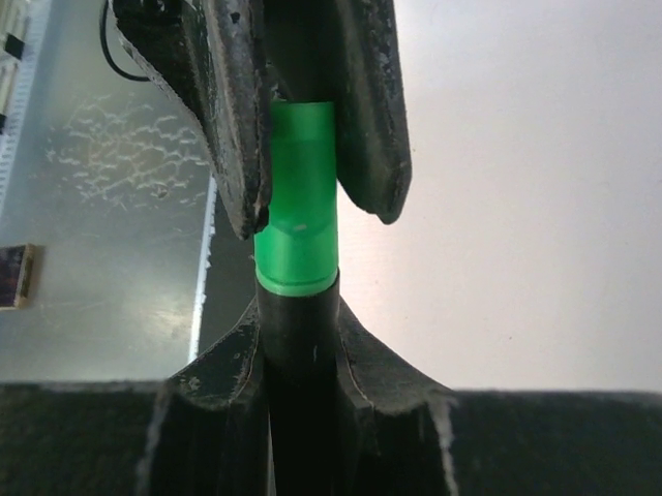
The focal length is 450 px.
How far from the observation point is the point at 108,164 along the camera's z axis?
0.500m

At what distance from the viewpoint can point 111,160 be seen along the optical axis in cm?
50.0

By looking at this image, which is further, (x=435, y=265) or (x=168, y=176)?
(x=168, y=176)

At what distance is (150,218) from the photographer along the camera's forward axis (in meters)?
0.456

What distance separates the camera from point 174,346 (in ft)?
1.337

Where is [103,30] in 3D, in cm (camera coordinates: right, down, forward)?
(-29.9, -28.7, 56.6)

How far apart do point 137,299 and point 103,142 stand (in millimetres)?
206

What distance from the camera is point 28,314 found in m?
0.489

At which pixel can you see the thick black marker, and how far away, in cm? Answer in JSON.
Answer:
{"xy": [298, 357], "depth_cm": 8.8}

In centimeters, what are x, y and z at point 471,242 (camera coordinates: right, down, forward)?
(10.4, -0.4, 33.9)

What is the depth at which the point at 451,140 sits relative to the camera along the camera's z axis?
36.5cm

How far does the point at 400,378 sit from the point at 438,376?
0.861ft

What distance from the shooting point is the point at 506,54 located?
366mm

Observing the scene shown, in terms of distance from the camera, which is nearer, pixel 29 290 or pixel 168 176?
pixel 168 176

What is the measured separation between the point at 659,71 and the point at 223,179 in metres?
0.368

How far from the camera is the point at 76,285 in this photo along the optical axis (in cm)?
47.2

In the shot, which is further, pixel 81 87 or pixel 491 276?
pixel 81 87

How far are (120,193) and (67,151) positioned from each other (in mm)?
123
